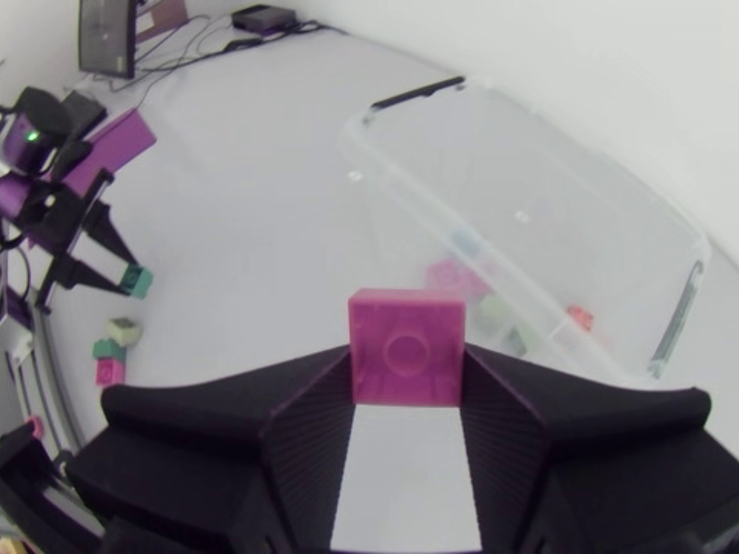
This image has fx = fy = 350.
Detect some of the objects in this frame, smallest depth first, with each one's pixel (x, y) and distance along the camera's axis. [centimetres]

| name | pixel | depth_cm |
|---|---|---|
| light green block | [493, 311] | 24.5 |
| clear plastic bin | [561, 257] | 36.1 |

